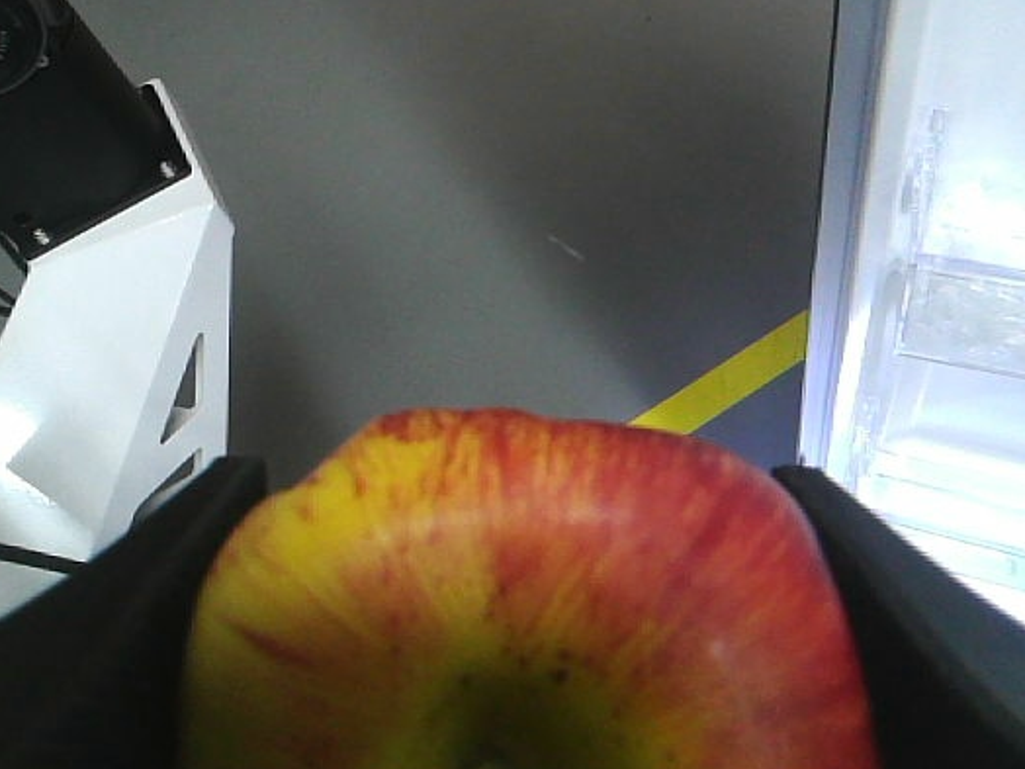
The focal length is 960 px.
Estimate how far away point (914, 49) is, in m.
0.393
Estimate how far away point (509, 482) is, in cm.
8.8
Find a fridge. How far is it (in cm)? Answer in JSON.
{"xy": [980, 361], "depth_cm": 48.4}
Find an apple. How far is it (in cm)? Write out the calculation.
Location: (501, 599)
Edges: (200, 599), (838, 599)
Size in the image = 838 − 200 = 638 px
Physical size ≈ 5.7 cm
Depth = focal length × physical size / size in the image = 960 × 5.7 / 638 = 8.6 cm
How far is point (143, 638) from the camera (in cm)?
7.8
